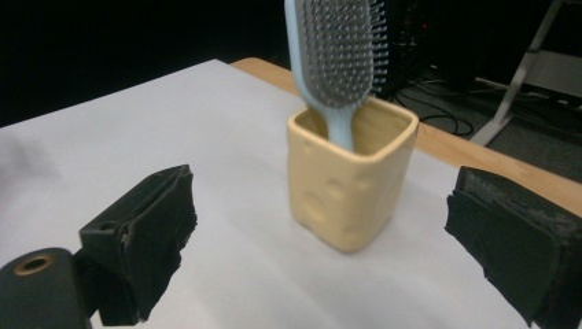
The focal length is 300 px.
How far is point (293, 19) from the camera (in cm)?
22.1
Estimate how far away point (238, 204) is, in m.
0.31
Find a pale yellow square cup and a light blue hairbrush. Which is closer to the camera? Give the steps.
Pale yellow square cup: at (350, 181), depth: about 20.6 cm
Light blue hairbrush: at (336, 65), depth: about 23.4 cm
Depths: 20.6 < 23.4
Closer to the camera: pale yellow square cup
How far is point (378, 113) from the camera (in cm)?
25.4
